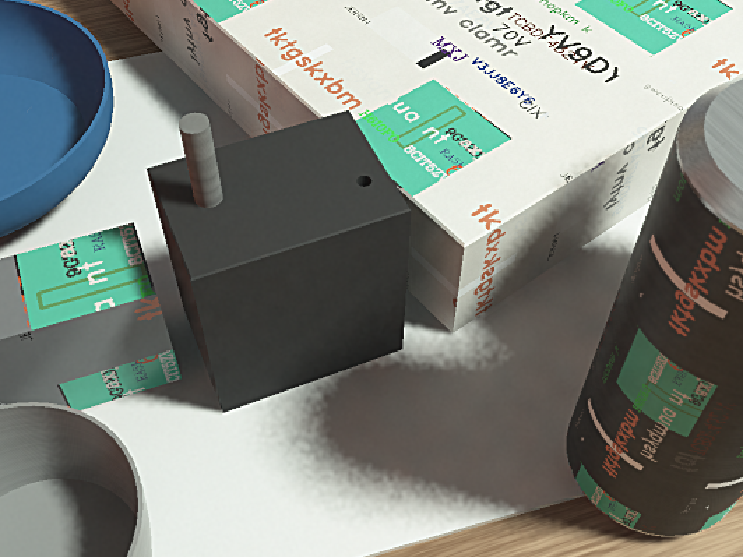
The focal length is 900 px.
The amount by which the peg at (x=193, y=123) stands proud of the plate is 2.8 cm.
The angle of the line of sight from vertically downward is 38°.
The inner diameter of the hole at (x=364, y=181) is 0.5 cm.
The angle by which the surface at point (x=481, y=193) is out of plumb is 90°.
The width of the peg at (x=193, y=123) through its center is 0.8 cm.
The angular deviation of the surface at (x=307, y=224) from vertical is 90°.
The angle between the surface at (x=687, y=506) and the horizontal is 90°.
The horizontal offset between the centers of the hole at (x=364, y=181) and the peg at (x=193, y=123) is 4.5 cm.
